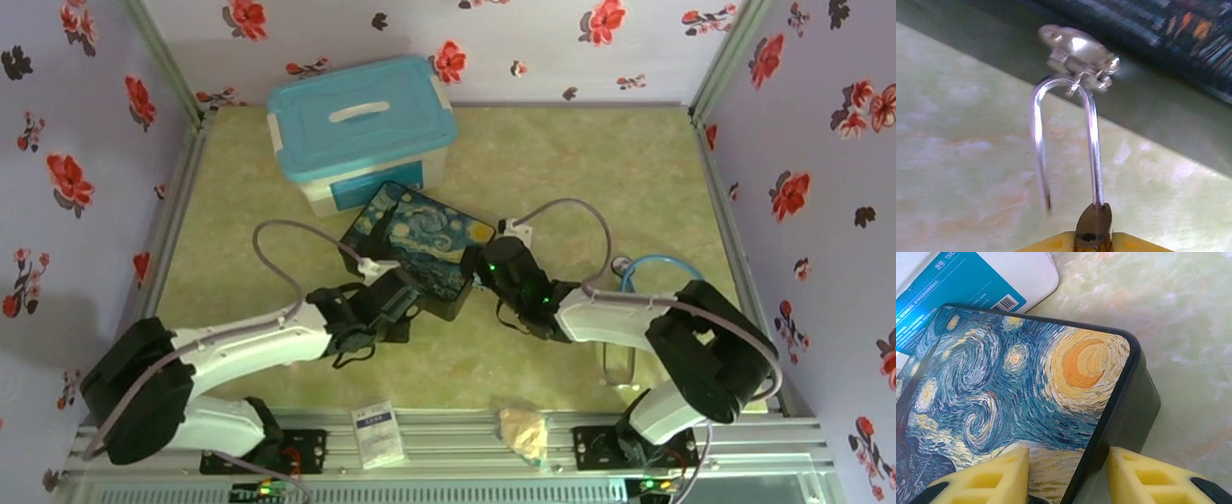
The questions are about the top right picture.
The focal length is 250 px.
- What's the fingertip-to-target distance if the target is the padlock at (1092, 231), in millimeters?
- My estimate: 18 millimeters.
